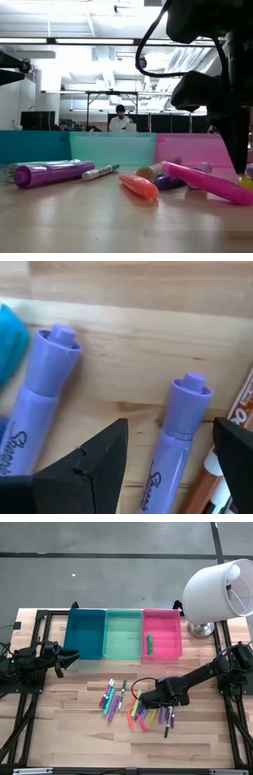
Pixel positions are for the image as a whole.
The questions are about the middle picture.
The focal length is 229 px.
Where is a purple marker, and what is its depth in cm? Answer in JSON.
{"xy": [182, 419], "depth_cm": 10.3}
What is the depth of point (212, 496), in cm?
12.2
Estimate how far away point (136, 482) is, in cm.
12.9
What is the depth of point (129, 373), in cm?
10.8
